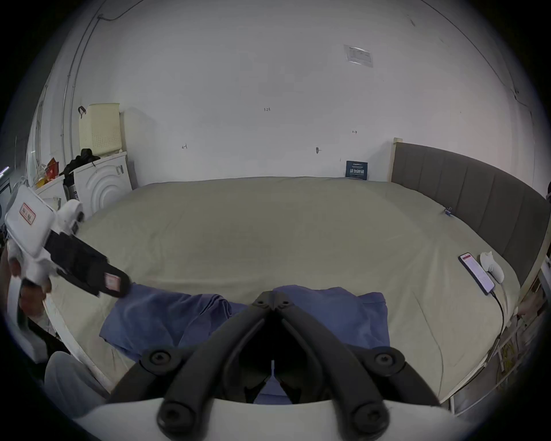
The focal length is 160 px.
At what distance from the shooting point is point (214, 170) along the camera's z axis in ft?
3.65

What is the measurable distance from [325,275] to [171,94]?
58.84 inches

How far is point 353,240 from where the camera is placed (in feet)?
1.25

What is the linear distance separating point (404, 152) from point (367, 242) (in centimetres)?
89.8

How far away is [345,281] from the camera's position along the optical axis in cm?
27.1

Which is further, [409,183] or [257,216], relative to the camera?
[409,183]

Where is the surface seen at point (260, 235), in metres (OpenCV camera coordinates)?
(-0.038, 0.037, 0.411)

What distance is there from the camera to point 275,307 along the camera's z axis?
0.276 feet

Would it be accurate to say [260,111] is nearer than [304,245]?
No

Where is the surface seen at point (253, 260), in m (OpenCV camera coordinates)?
(-0.045, 0.082, 0.327)

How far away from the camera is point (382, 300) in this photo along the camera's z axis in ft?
0.66

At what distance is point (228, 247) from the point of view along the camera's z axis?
1.200ft

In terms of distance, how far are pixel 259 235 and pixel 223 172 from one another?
87.7 cm

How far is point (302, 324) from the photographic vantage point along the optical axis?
6.7 centimetres

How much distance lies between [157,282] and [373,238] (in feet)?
1.71

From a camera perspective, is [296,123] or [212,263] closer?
[212,263]

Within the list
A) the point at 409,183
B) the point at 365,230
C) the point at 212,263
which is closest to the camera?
the point at 212,263

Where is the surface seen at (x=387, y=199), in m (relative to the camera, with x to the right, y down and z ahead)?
(0.510, -0.095, 0.625)

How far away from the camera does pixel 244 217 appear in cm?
50.3

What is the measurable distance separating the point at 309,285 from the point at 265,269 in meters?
0.09

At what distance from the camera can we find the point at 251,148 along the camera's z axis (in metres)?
1.04

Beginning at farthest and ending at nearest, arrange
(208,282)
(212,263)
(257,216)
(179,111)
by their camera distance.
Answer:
(179,111)
(257,216)
(212,263)
(208,282)

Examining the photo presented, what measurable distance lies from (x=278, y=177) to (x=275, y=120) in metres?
0.39
